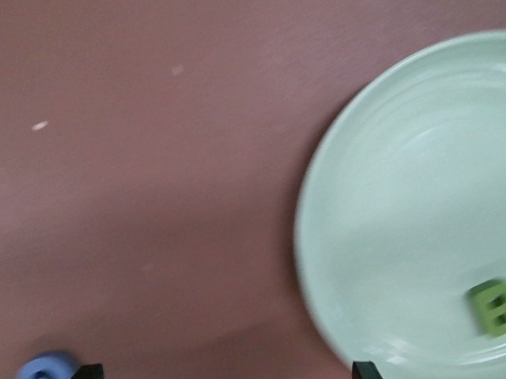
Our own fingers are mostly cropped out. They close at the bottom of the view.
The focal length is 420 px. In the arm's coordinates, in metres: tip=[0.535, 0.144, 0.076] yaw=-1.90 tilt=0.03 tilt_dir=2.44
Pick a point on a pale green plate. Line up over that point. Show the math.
Pale green plate: pixel (452, 180)
Spot straight below the gripper: (237, 299)
Offset right in the picture ~ 0.120 m
Offset up in the picture ~ 0.069 m
Picture right, in the arm's axes = (cos(yaw), sin(yaw)) = (cos(-1.90), sin(-1.90)) = (-0.323, -0.946)
Picture up, in the arm's axes = (-sin(yaw), cos(yaw)) = (0.946, -0.323)
Move = offset right * picture right + offset up * picture up = 0.120 * (-0.323, -0.946) + 0.069 * (0.946, -0.323) = (0.027, -0.136) m
New position = tip + move = (0.535, 0.144) + (0.027, -0.136) = (0.562, 0.008) m
Length of the move = sqrt(0.027**2 + (-0.136)**2) = 0.139 m
Lined up before moving (within 0.02 m)? 0.139 >= 0.02, so no
